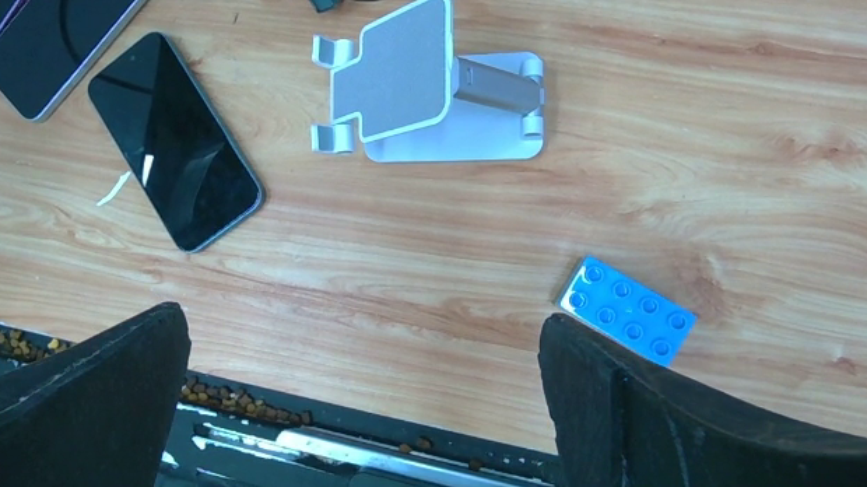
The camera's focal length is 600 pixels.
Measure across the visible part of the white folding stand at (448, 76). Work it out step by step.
Physical size ≈ 12.2 cm
Opposite edges: (330, 76), (541, 76)
Apparent size = 541 - 330 = 211 px
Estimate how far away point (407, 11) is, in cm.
30.1
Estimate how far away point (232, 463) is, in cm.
39.1
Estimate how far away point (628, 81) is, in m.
0.361
